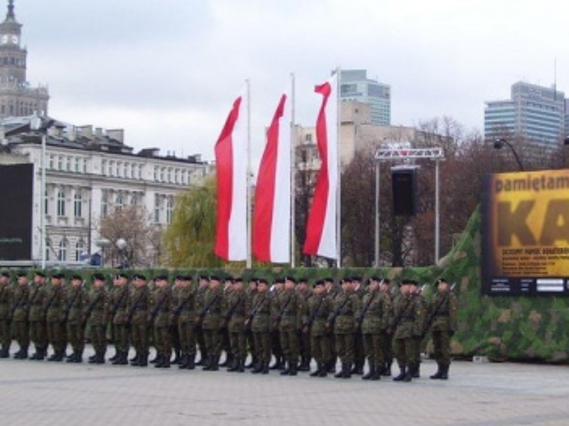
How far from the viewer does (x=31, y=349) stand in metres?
31.8

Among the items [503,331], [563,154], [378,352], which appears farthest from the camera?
[563,154]

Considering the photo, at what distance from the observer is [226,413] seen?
648 inches

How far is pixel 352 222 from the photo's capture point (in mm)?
64061

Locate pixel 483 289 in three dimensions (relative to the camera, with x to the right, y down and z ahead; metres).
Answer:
(3.83, 1.46, 26.30)

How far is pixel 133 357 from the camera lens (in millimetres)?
26760

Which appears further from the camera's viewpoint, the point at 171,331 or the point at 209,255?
the point at 209,255

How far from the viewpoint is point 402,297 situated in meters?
21.8

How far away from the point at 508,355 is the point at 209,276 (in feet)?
19.9

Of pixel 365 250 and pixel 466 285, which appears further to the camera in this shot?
pixel 365 250

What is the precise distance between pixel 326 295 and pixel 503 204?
5000 mm

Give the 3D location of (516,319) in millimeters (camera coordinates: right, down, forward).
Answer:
(4394, 2029, 25969)

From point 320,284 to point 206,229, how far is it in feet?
131

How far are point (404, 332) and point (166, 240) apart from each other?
144 ft

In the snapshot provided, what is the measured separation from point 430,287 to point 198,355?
21.3 ft

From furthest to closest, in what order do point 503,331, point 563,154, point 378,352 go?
1. point 563,154
2. point 503,331
3. point 378,352

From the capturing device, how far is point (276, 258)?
30.1m

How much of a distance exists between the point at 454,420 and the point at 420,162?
58.2 m

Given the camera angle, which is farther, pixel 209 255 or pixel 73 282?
pixel 209 255

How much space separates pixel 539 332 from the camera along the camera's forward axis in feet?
84.2

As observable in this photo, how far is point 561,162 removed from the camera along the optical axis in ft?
187

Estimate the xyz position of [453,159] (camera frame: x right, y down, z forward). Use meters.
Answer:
(8.19, -2.60, 66.51)

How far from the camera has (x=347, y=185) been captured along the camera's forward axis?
65304mm
